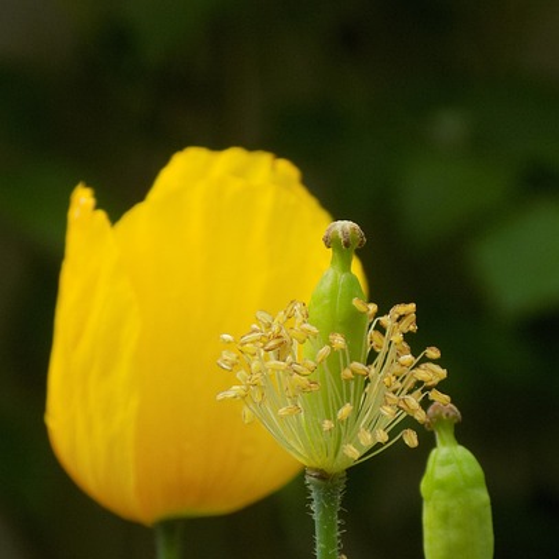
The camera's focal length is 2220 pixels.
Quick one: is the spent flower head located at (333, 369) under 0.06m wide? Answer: Yep.
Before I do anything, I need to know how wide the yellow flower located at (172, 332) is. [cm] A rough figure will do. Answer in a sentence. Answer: The breadth of the yellow flower located at (172, 332) is about 3cm.
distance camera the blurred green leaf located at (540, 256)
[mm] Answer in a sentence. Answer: The blurred green leaf located at (540, 256) has a depth from the camera of 498mm.
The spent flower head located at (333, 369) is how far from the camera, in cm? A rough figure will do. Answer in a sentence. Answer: Along the camera's viewing axis, the spent flower head located at (333, 369) is 24cm out.
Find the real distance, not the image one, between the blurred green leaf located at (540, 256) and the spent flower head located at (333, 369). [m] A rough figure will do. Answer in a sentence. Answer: The distance from the blurred green leaf located at (540, 256) to the spent flower head located at (333, 369) is 0.27m.
